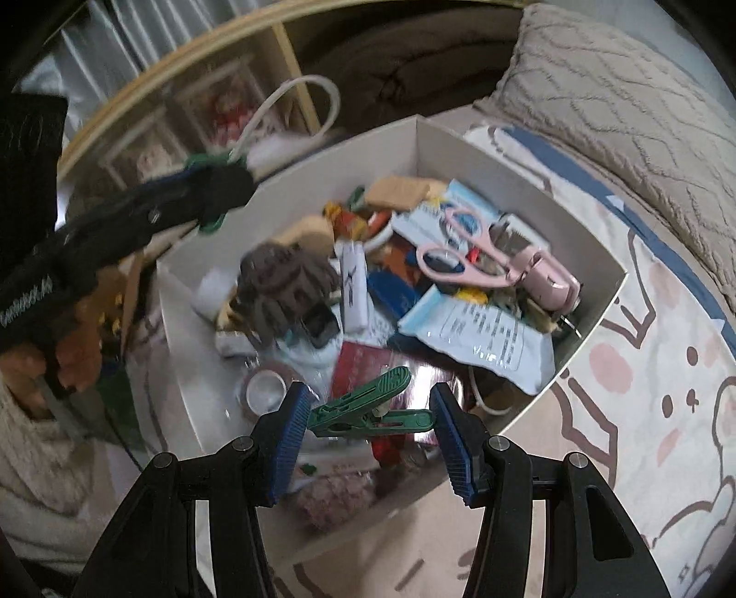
Report the point-to-point distance between the pale blue packet located at (x=483, y=336) and the surface at (x=161, y=324). Give it in inches. Format: JSON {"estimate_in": 14.4}
What distance is the white tube located at (x=354, y=285) from the camera at? Give it in inches. Format: JSON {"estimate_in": 8.5}
distance camera the tape roll located at (x=265, y=391)
Give it in inches. Format: JSON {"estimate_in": 6.6}
What is the distance between the camera and the white box located at (x=594, y=299)? Give it in inches. Format: JSON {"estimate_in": 7.3}
Given the surface at (x=420, y=442) and the surface at (x=260, y=426), return the one closer to the camera. Format: JSON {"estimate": "surface at (x=260, y=426)"}
